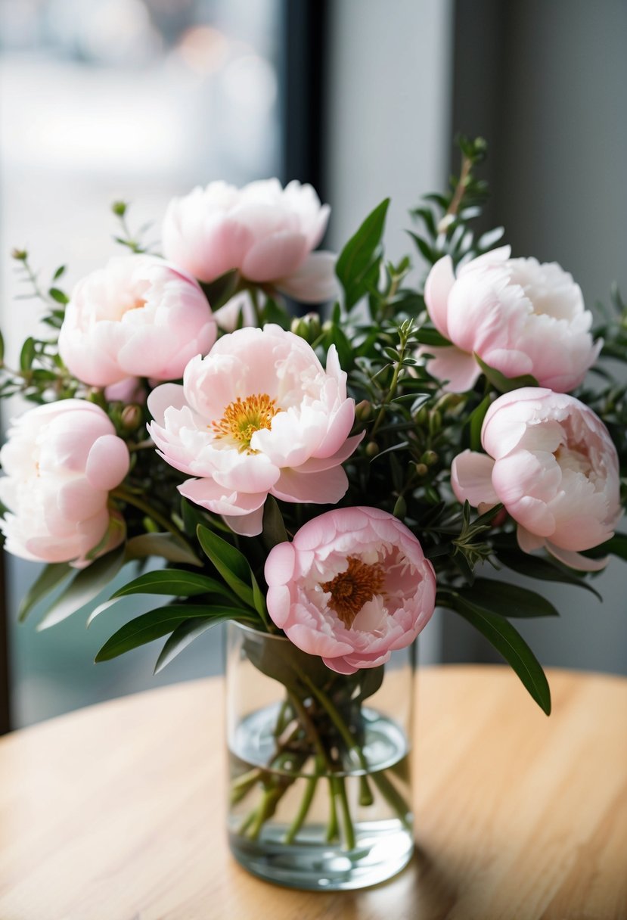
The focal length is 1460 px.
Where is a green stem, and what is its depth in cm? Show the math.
Location: (336, 720)
Opposite edges: (299, 669), (367, 769)
Size in pixels = sqrt((367 - 299)^2 + (769 - 669)^2) = 121 px
Real size ≈ 8.4 cm
Depth = focal length * real size / size in pixels = 1460 * 8.4 / 121 = 101.4 cm
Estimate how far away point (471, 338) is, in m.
0.927
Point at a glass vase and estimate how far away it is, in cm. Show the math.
Location: (316, 763)
Opposite edges: (283, 637), (346, 887)
Size in pixels = sqrt((346 - 283)^2 + (887 - 637)^2) = 258 px
Real size ≈ 18.4 cm
Depth = focal length * real size / size in pixels = 1460 * 18.4 / 258 = 104.1 cm
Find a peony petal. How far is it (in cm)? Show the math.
Location: (221, 498)
Opposite edges: (178, 488), (260, 506)
Size in pixels = sqrt((260 - 178)^2 + (506 - 488)^2) = 84 px
Real size ≈ 4.9 cm
Depth = focal length * real size / size in pixels = 1460 * 4.9 / 84 = 85.2 cm
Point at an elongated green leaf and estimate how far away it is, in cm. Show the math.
Location: (161, 626)
Opposite edges: (98, 651), (237, 607)
Size in pixels = sqrt((237 - 98)^2 + (651 - 607)^2) = 146 px
Real size ≈ 9.1 cm
Depth = focal length * real size / size in pixels = 1460 * 9.1 / 146 = 91.0 cm
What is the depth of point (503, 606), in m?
0.950
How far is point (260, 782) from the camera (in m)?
1.053
